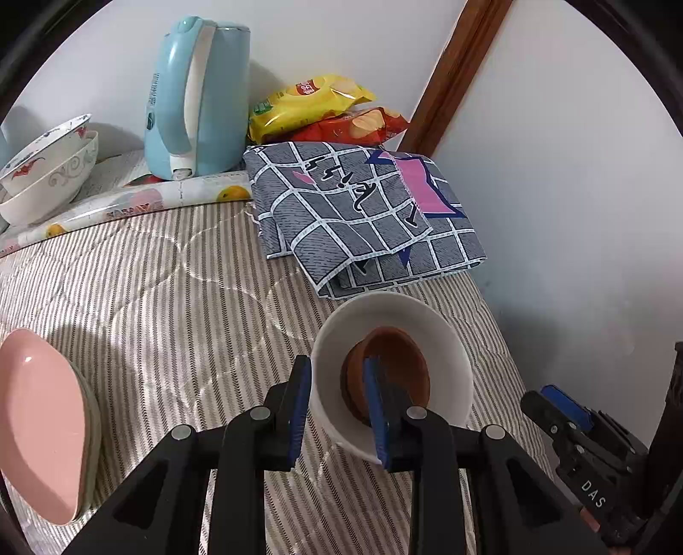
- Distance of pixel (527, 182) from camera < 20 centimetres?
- no
